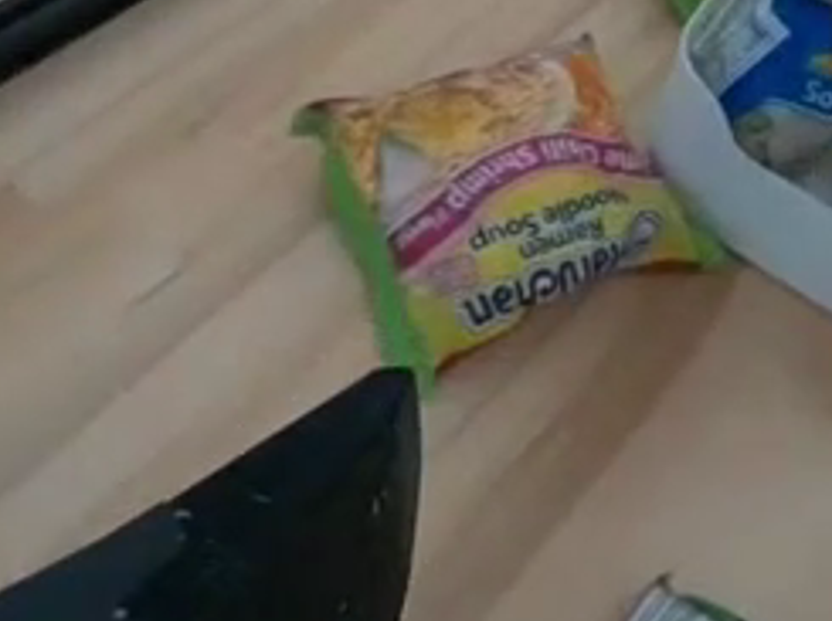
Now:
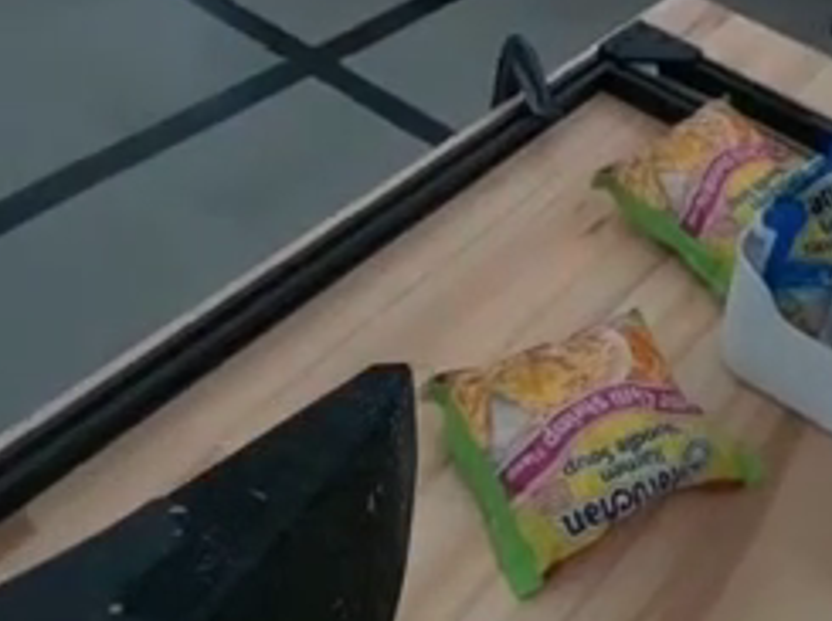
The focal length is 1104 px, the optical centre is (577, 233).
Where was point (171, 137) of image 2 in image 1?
out of view
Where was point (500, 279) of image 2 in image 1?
out of view
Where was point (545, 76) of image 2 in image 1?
out of view
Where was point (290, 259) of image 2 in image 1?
out of view
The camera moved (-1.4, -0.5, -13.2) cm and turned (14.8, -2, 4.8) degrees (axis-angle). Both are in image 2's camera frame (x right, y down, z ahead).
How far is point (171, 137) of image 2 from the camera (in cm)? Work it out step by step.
Same point in image 1: out of view, so can't triangulate
Depth ≈ 204.7 cm
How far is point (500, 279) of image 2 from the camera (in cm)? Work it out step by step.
Same point in image 1: out of view, so can't triangulate
Depth ≈ 66.1 cm
